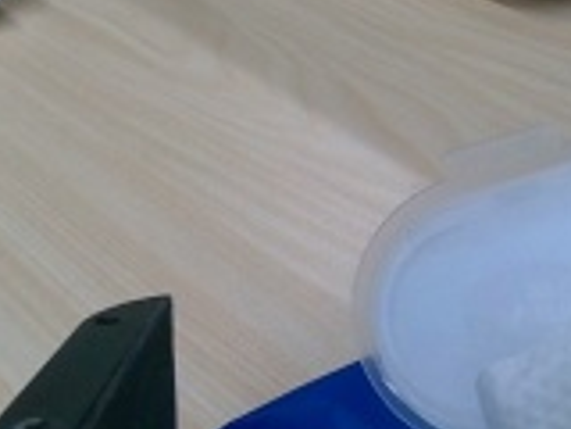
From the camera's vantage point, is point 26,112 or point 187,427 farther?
point 26,112

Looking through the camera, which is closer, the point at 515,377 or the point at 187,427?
the point at 515,377

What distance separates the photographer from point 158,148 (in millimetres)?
277

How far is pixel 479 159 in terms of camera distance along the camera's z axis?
252mm

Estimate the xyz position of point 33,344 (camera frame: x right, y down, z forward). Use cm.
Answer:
(-7.5, 3.9, 23.3)

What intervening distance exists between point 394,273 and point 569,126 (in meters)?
0.112

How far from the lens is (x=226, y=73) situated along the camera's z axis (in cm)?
29.7

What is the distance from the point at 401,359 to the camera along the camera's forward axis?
0.548ft

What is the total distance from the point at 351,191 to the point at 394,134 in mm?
28

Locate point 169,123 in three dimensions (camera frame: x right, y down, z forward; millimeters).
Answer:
(-41, -32, 285)

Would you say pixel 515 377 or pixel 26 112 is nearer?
pixel 515 377

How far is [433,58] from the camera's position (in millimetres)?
284

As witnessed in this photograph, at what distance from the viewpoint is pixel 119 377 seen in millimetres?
80

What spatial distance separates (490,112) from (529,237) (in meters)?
0.099

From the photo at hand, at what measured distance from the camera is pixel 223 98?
0.289m

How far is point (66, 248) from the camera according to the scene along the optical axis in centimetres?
25.5

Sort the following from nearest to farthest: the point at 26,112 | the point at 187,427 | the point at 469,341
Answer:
the point at 469,341
the point at 187,427
the point at 26,112

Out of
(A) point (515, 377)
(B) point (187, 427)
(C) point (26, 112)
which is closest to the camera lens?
(A) point (515, 377)

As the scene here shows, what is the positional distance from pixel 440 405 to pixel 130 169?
152 millimetres

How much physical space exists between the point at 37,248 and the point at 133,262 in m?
0.035

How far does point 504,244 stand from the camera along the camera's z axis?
17.4 centimetres

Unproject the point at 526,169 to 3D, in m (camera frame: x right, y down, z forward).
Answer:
(0.056, -0.010, 0.180)

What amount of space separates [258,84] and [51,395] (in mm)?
225
